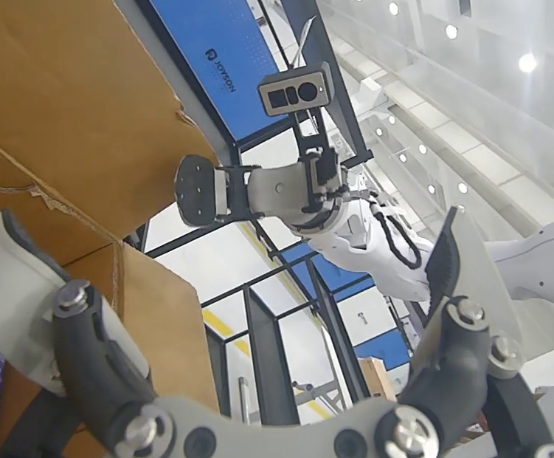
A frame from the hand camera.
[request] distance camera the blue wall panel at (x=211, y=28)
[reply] 8.3 feet
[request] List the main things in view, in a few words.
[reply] Gripper fingers, cardboard, robot arm, blue panels, metal frames, ceiling lights
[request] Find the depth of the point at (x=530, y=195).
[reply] 15.5 feet
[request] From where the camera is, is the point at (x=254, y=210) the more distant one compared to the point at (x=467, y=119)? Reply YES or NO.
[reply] NO
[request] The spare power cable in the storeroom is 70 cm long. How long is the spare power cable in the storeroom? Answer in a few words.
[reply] 70 cm
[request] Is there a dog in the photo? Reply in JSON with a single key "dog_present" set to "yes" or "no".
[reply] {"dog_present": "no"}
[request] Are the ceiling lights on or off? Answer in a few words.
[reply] They are on.
